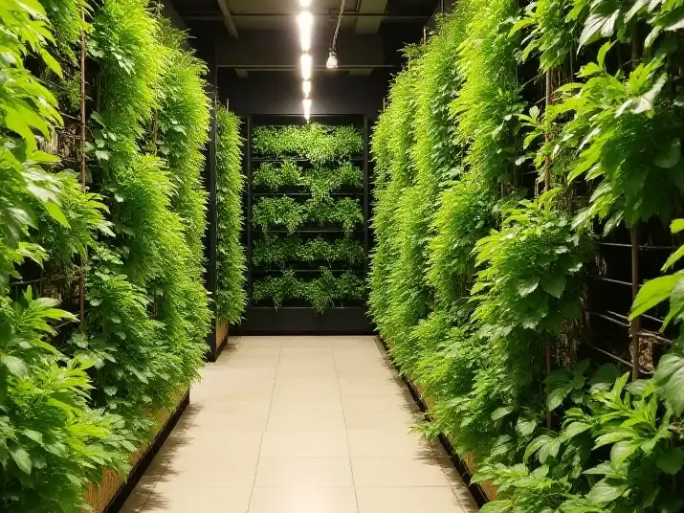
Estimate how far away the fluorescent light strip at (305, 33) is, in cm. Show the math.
Endpoints: (304, 10), (304, 52)
True size ≈ 39.0 cm
Apparent size = 52 - 10 = 42 px
Focal length ≈ 720 px
Distance from the camera = focal length * true size / apparent size = 720 * 39.0 / 42 = 668.6 cm
